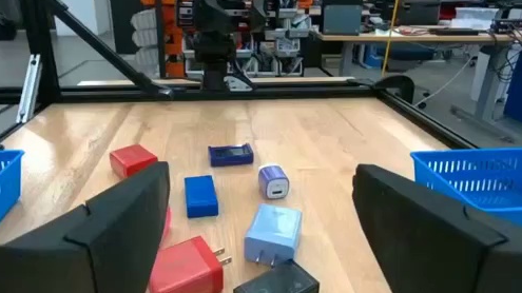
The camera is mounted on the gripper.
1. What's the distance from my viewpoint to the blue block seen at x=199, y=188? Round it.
The camera sees the blue block seen at x=199, y=188 at a depth of 0.40 meters.
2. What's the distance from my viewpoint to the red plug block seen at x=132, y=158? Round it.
The camera sees the red plug block seen at x=132, y=158 at a depth of 0.44 meters.
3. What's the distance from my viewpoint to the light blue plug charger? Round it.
The camera sees the light blue plug charger at a depth of 0.30 meters.
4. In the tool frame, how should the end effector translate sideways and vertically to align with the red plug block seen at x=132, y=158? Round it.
To line the gripper up with the red plug block seen at x=132, y=158 in its own frame, it should move 0.13 meters to the left and 0.15 meters down.
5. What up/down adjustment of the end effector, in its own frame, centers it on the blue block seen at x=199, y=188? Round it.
According to the wrist camera, the blue block seen at x=199, y=188 sits relative to the claw's center line at 0.16 meters down.
